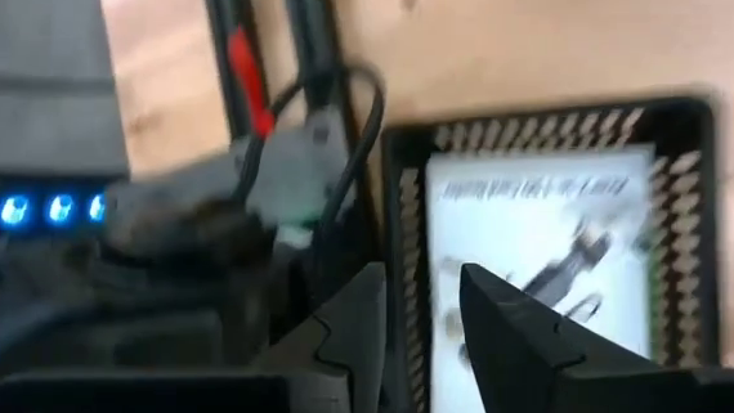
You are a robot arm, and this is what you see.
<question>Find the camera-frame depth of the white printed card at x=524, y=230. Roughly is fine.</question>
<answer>Approx. 8 in</answer>
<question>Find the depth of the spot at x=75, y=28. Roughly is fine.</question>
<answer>Approx. 60 in</answer>
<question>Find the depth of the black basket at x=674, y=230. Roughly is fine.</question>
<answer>Approx. 7 in</answer>
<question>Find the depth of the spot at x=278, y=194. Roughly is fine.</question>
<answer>Approx. 9 in</answer>
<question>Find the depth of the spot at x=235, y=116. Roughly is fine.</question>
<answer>Approx. 11 in</answer>
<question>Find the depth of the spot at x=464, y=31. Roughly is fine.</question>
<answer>Approx. 9 in</answer>
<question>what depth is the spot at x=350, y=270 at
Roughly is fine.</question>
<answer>Approx. 8 in</answer>
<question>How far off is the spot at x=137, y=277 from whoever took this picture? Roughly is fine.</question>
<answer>Approx. 4 in</answer>
